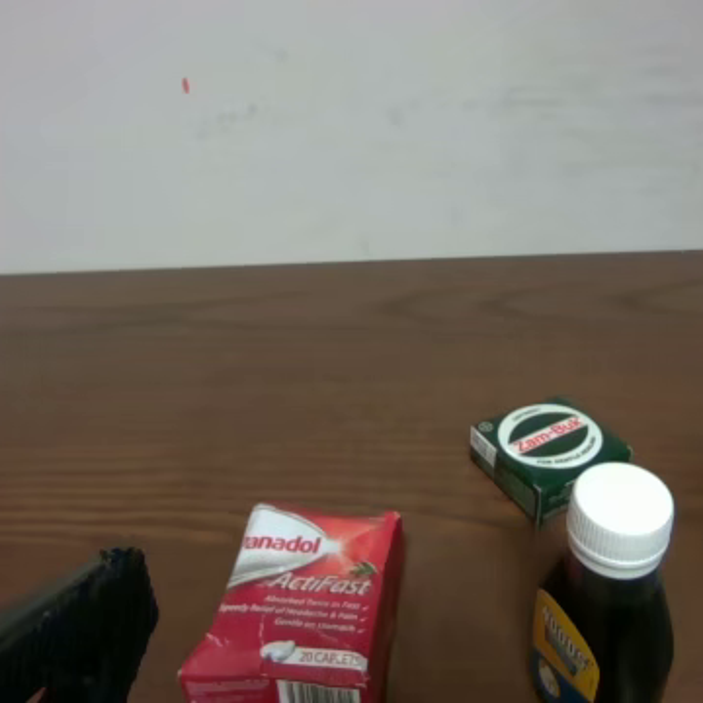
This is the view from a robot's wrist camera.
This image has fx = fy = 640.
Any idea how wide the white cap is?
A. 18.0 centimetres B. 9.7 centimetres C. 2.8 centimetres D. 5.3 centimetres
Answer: C
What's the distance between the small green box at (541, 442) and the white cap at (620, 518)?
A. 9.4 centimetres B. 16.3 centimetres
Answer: B
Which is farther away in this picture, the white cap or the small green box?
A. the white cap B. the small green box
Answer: B
